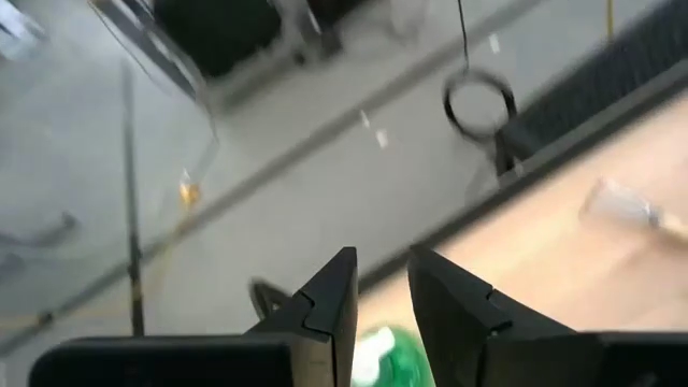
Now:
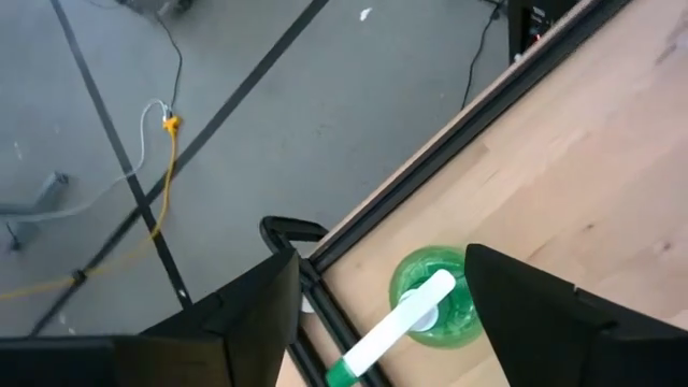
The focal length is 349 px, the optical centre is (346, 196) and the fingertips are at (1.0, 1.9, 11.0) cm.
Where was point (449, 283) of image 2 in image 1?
[390, 339]
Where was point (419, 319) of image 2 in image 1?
[363, 373]
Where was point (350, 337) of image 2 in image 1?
out of view
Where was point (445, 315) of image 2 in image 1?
[388, 375]
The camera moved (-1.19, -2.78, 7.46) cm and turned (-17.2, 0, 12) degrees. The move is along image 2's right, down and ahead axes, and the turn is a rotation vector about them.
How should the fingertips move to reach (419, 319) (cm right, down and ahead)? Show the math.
Match in image 1: (363, 373)
Lens distortion: small
Corrected for the turn = (363, 373) rotated by (17.2, 0, -12) degrees = (384, 250)
Shift in y = 250 − 319 = -69 px
Pixels from centre = 250 − 196 = 54 px
Depth = (focal length × move down − pixels from centre × move ahead) / shift = (349 × (-2.78) − 54 × 7.46) / (-69) = (-970.22 − 402.84) / (-69) = -1373.06 / (-69) = 19.9 cm
Right of the camera = (x − centre x) × depth / focal length = (419 − 346) × 19.9 / 349 = 4.2 cm
Down from the camera = (y − centre y) × depth / focal length = (319 − 196) × 19.9 / 349 = 7.0 cm
Offset = (right, down, depth) − fingertips = (4.2, 7.0, 19.9) − (1.0, 1.9, 11.0) = (3.2, 5.1, 8.9) cm
Between the fingers? no
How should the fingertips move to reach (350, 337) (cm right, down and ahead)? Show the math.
Match in image 1: out of view, so can't triangulate
Estimated depth ≈ 35.0 cm
Right of the camera = (x − centre x) × depth / focal length = (350 − 346) × 35.0 / 349 = 0.4 cm
Down from the camera = (y − centre y) × depth / focal length = (337 − 196) × 35.0 / 349 = 14.1 cm
Offset = (right, down, depth) − fingertips = (0.4, 14.1, 35.0) − (1.0, 1.9, 11.0) = (-0.6, 12.2, 24.0) cm
Between the fingers? no
